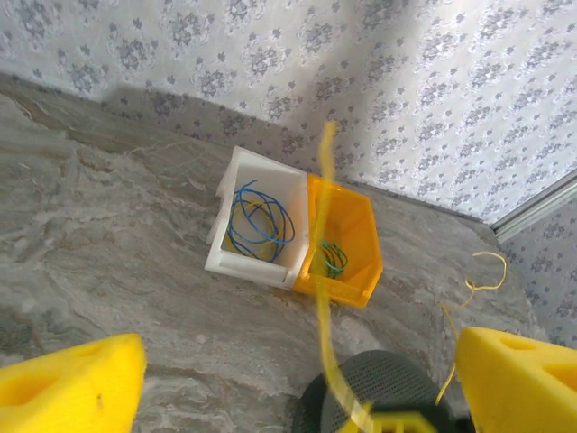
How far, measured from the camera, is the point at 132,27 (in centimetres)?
47.0

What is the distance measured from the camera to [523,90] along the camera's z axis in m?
0.622

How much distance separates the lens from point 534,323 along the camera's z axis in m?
0.756

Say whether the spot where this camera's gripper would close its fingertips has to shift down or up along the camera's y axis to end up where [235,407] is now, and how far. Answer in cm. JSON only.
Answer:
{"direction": "down", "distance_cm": 17.4}

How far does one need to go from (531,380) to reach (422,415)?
12.6cm

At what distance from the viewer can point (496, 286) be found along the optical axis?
0.769 m

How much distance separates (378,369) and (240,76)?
1.495 feet

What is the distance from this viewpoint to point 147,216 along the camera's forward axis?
0.472 m

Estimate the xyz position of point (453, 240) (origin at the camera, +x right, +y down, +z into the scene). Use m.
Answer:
(0.363, 0.053, 0.798)

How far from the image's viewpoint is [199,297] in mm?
441

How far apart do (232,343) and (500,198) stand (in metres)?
0.767

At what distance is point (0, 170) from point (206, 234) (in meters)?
0.253

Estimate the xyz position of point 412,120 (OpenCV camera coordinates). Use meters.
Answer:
(0.220, -0.178, 0.649)

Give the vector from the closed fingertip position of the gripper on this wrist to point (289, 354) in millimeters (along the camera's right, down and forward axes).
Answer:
(-5, 141, 361)

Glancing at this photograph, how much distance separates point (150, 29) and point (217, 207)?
26.1 cm

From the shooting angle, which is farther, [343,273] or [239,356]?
[343,273]

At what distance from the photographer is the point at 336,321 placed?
518mm

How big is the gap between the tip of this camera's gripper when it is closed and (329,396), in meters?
0.320

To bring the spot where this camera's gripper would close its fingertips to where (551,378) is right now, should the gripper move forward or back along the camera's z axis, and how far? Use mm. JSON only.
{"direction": "back", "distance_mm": 28}

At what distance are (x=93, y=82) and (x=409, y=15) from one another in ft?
1.553

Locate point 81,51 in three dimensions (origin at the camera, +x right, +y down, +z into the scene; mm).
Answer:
(-295, -231, 488)

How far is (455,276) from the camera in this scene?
2.367 ft

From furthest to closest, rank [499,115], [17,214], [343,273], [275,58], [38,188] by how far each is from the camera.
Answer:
[499,115] → [343,273] → [275,58] → [38,188] → [17,214]

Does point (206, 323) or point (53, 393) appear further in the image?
point (206, 323)

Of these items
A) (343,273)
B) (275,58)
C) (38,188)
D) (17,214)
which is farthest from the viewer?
(343,273)

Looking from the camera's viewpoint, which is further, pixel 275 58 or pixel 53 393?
pixel 275 58

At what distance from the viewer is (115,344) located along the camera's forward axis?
8.2cm
